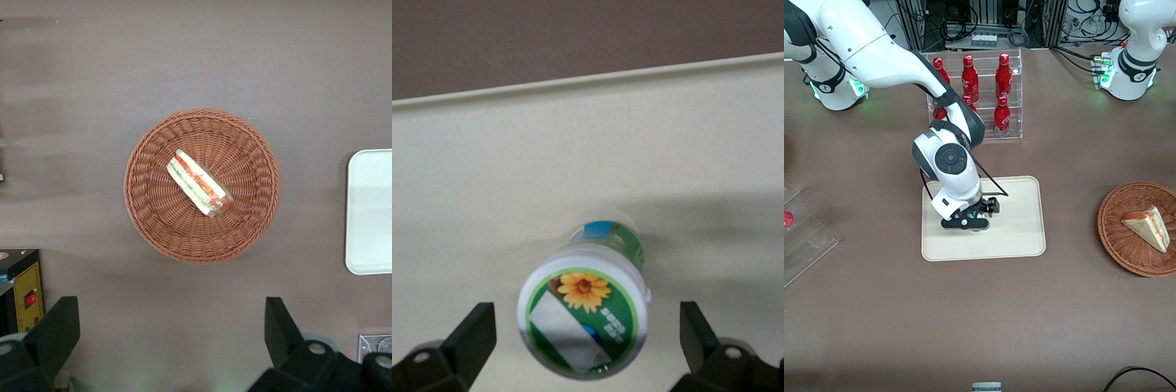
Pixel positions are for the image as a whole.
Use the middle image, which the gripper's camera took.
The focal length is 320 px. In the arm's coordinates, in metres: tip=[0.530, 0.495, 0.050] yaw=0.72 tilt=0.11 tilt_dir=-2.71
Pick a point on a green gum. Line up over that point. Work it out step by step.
Green gum: pixel (587, 317)
Where the gripper would land: (588, 304)
Gap right in the picture: about 0.003 m
Gap up in the picture: about 0.007 m (measured in the arm's xy plane; from this camera angle, the point appears below the landing spot)
Picture right, in the arm's axes = (cos(yaw), sin(yaw)) = (cos(0.72), sin(0.72)) = (0.752, 0.659)
Picture up, in the arm's axes = (-sin(yaw), cos(yaw)) = (-0.659, 0.752)
Move = gap right * picture right + gap up * picture up = 0.003 * (0.752, 0.659) + 0.007 * (-0.659, 0.752) = (-0.002, 0.007) m
Target = tip + move = (0.530, 0.495) + (-0.002, 0.007) = (0.528, 0.502) m
Distance to move = sqrt((-0.002)^2 + 0.007^2) = 0.007 m
Lined up before the move (within 0.02 m)? 0.007 < 0.02, so yes
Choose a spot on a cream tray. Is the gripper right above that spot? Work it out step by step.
Cream tray: pixel (752, 163)
Where the gripper would land: (588, 304)
Gap right in the picture: about 0.095 m
Gap up in the picture: about 0.067 m
Picture right, in the arm's axes = (cos(yaw), sin(yaw)) = (cos(0.72), sin(0.72)) = (0.752, 0.659)
Picture up, in the arm's axes = (-sin(yaw), cos(yaw)) = (-0.659, 0.752)
Move = gap right * picture right + gap up * picture up = 0.095 * (0.752, 0.659) + 0.067 * (-0.659, 0.752) = (0.027, 0.113) m
Target = tip + move = (0.530, 0.495) + (0.027, 0.113) = (0.557, 0.608) m
Distance to move = sqrt(0.027^2 + 0.113^2) = 0.116 m
Lined up (within 0.02 m)? 0.116 >= 0.02, so no
